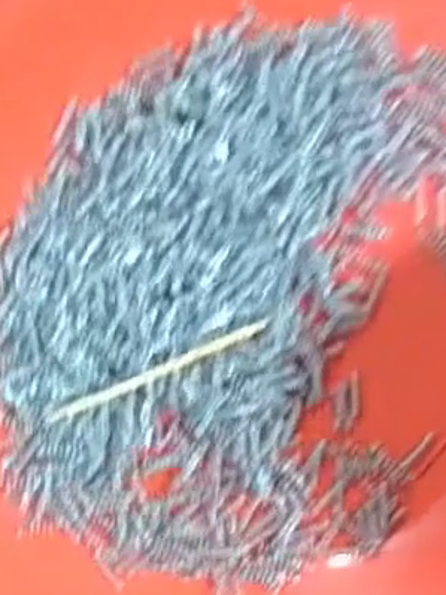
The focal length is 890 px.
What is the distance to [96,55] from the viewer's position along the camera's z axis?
226mm

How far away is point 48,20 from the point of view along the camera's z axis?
0.723ft

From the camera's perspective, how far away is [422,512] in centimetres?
23.2

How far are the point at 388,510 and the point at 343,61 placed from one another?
0.116 meters

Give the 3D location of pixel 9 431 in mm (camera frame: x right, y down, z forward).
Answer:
(-53, 34, 225)

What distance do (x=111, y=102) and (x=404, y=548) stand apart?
5.44 inches

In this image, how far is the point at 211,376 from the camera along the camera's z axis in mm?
226

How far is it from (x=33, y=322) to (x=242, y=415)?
0.189 feet

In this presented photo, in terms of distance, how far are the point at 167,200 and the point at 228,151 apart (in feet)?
0.065

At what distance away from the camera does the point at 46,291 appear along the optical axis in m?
0.226

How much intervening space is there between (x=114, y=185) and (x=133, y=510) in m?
0.084

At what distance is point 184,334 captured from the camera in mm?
227

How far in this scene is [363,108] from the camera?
23.0 centimetres

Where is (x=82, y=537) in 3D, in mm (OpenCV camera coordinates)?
(-36, 61, 225)

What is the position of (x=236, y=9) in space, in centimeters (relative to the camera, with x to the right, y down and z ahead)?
(0.4, -7.1, 22.7)

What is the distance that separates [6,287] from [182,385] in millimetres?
50

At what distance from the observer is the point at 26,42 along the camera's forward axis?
220 millimetres

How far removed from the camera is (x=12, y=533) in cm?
22.0
